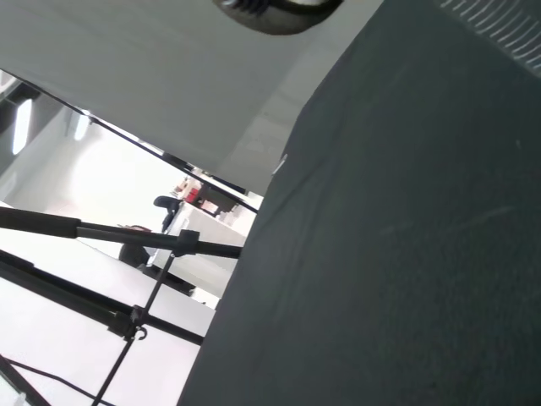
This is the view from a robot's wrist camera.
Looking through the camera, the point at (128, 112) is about 215.3 centimetres away.
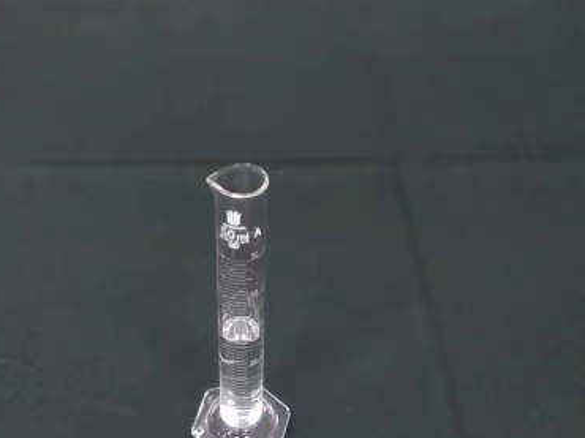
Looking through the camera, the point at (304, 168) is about 80.0 centimetres away.
